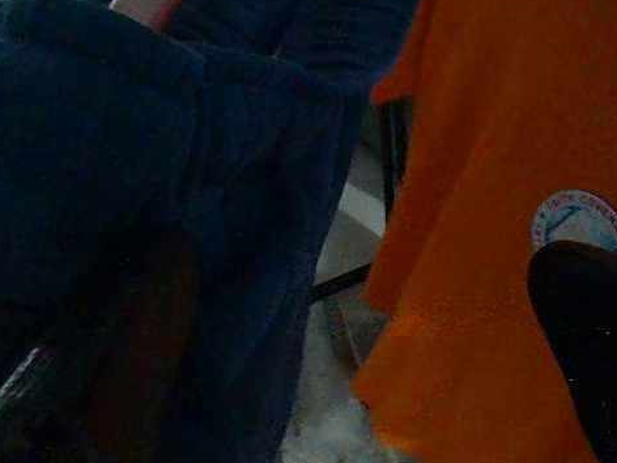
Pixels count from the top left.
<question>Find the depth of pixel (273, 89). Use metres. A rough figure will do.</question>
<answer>0.11 m</answer>
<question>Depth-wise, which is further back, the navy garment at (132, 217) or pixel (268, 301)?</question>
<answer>Pixel (268, 301)</answer>
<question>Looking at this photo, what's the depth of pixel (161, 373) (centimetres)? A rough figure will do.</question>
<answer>8 cm</answer>
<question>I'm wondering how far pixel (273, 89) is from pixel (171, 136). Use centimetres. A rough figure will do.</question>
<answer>3 cm</answer>
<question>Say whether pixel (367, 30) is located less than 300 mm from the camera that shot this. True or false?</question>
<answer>True</answer>
